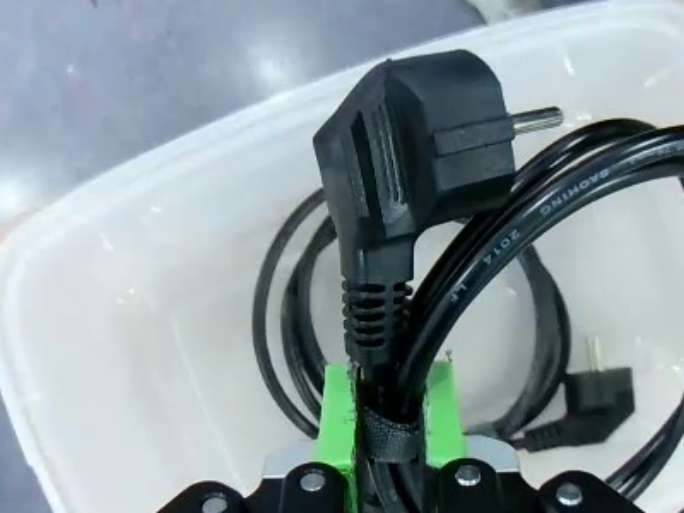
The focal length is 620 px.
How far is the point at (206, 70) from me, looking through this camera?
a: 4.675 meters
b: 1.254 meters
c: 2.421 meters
b

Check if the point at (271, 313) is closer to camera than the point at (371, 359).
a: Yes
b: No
b

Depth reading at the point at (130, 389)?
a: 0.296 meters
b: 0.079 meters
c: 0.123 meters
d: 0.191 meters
a

